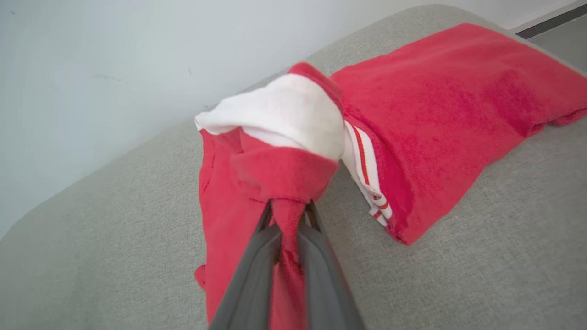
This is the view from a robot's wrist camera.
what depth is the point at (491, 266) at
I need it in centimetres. 13.6 centimetres.
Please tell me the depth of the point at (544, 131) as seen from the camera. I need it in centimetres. About 16.8 centimetres.
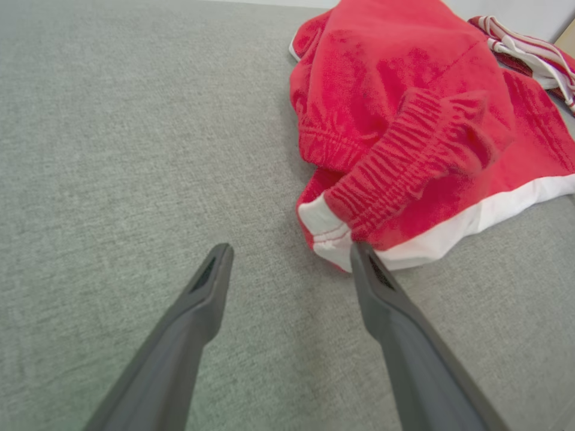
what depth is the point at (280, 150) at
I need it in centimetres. 16.8 centimetres.
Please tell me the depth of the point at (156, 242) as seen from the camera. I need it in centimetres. About 11.9 centimetres.
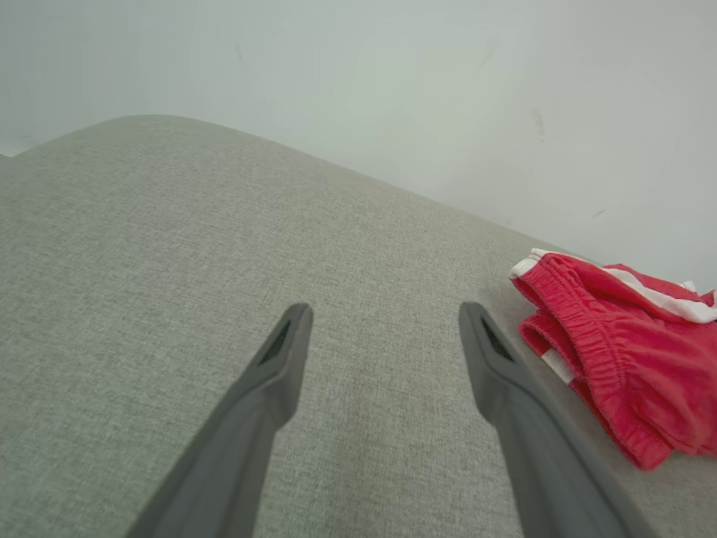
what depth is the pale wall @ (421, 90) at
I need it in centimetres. 51.4 centimetres.
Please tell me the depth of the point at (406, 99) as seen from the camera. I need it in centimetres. About 52.4 centimetres.
